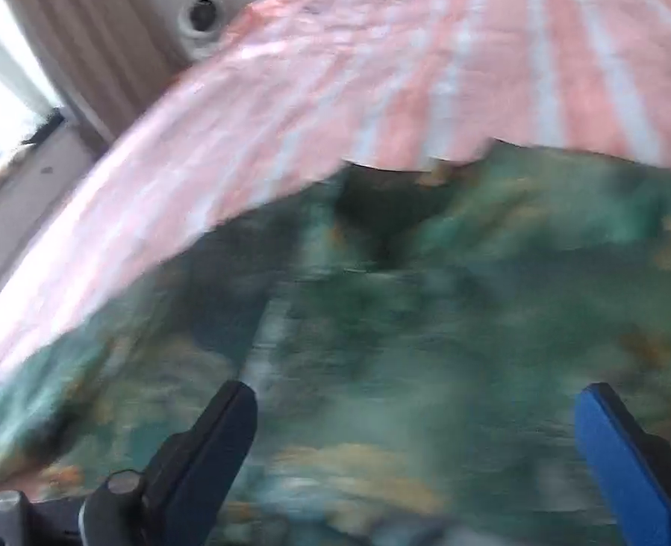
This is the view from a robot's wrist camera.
(1) What's the depth of the spot at pixel (x=524, y=260) in this frame? Tell me briefly.
Solution: Depth: 232 mm.
(2) Checking: how far is the spot at pixel (x=320, y=186) from my camera right now? Tell me briefly.
Solution: Its depth is about 385 mm.
(3) How far away does the spot at pixel (x=412, y=73) sit from the point where this was shot? Tell me briefly.
Solution: The spot at pixel (x=412, y=73) sits about 559 mm away.
(4) Please determine how far apart the spot at pixel (x=524, y=260) and the spot at pixel (x=563, y=535) are. Tell me briefly.
Solution: 147 mm
(5) what's the real distance the spot at pixel (x=320, y=186) to the spot at pixel (x=16, y=356)
Tell me briefly.
Solution: About 490 mm, straight-line.
(6) Could you check if the spot at pixel (x=563, y=535) is closer to the camera than 200 mm?
Solution: yes
(7) quick check: the spot at pixel (x=135, y=200) or the spot at pixel (x=133, y=340) closer to cam? Tell me briefly.
Solution: The spot at pixel (x=133, y=340) is nearer the lens.
